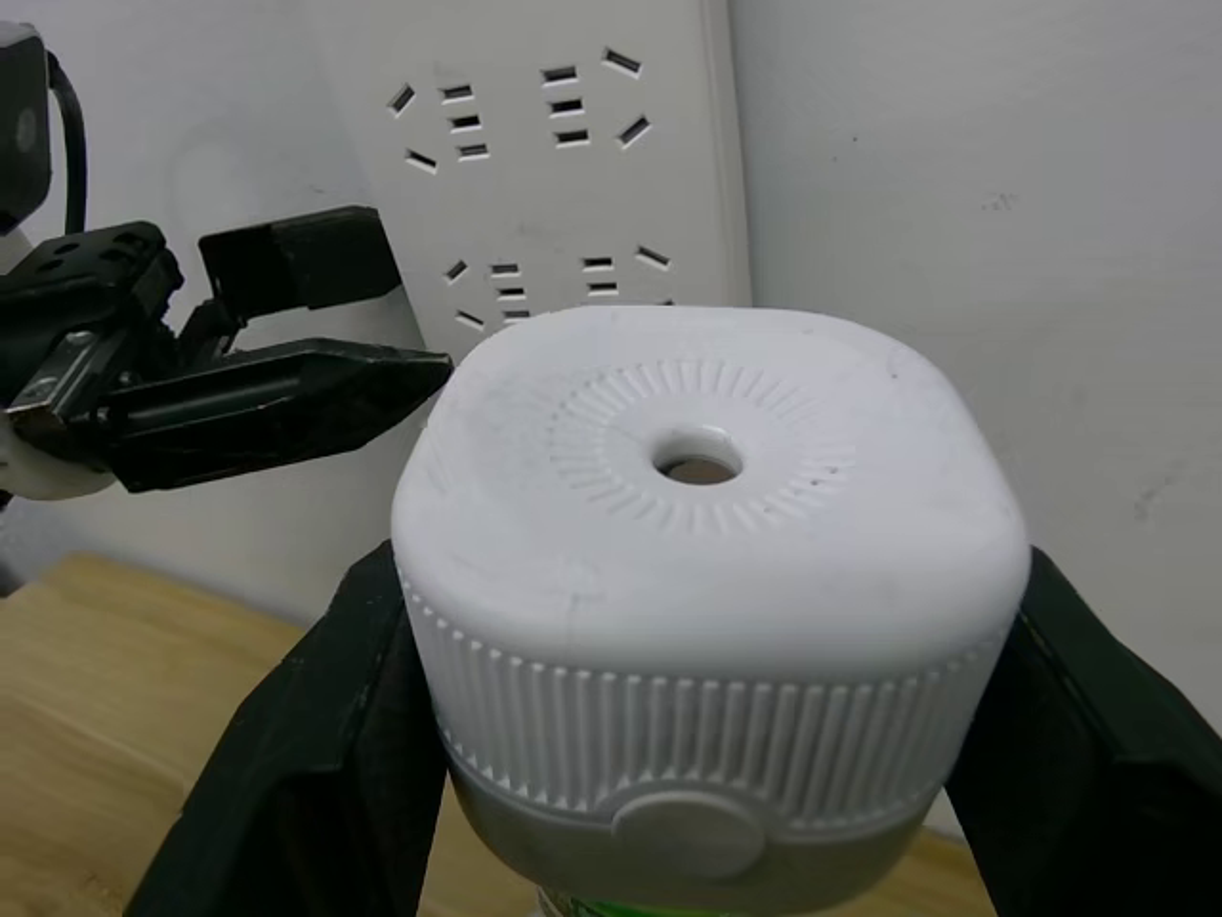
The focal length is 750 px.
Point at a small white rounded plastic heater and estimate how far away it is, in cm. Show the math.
Pixel: (711, 545)
Edges: (406, 600), (1011, 619)
Span in pixels = sqrt((1011 - 406)^2 + (619 - 600)^2) = 605 px
Physical span ≈ 5.1 cm
Depth = focal length * physical span / span in pixels = 750 * 5.1 / 605 = 6.3 cm
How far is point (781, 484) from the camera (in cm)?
6.8
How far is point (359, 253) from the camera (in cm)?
21.7
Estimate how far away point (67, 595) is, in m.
0.495
